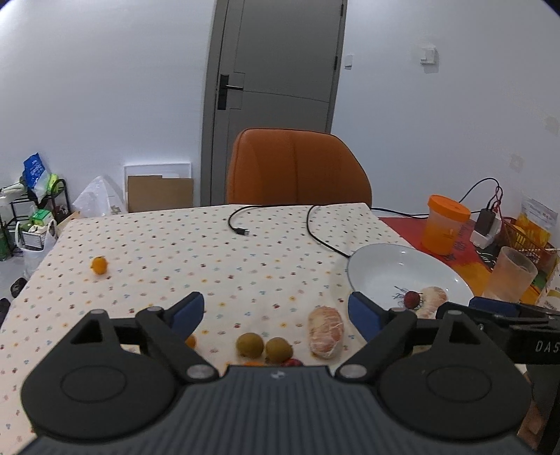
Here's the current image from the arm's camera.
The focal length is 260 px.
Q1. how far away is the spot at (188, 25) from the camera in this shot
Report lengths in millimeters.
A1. ~1103 mm.

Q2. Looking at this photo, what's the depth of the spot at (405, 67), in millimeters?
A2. ~949 mm.

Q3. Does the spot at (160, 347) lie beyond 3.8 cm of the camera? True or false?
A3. True.

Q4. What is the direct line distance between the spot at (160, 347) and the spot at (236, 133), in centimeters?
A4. ~161.7 cm.

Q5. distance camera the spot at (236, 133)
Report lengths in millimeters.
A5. ~1529 mm.

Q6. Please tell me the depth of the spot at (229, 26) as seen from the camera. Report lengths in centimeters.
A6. ~117.2 cm.

